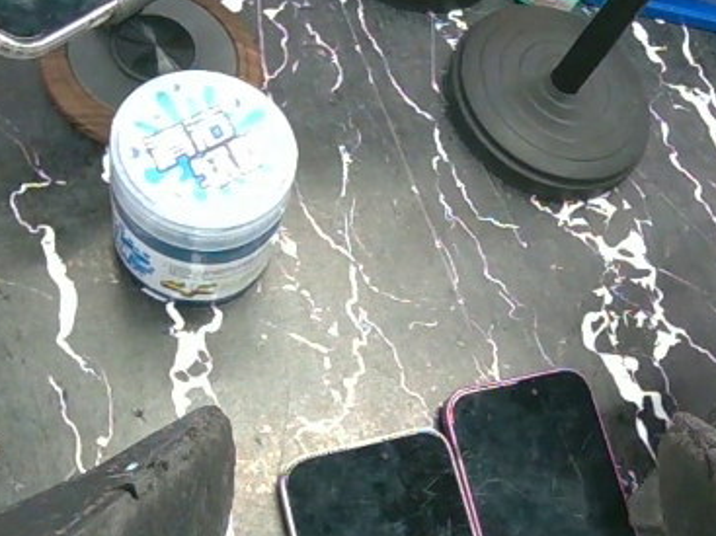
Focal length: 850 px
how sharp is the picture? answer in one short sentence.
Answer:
it's a bit soft and grainy, so fine details are blurry.
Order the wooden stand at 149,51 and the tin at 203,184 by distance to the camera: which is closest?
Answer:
The tin.
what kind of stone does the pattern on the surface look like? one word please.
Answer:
marble
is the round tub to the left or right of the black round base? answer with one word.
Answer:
left
